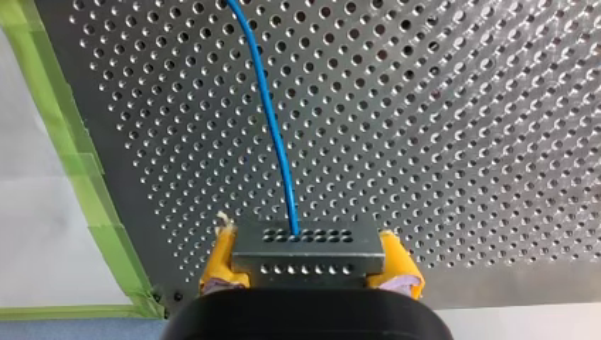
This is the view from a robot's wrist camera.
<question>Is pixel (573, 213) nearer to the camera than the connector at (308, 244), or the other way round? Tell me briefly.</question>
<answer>It looks like the connector at (308, 244) is nearer.</answer>
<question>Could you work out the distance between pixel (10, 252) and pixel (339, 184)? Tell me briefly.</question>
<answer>The distance is about 0.423 m.</answer>
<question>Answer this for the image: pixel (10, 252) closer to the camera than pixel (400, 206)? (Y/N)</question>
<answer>N</answer>
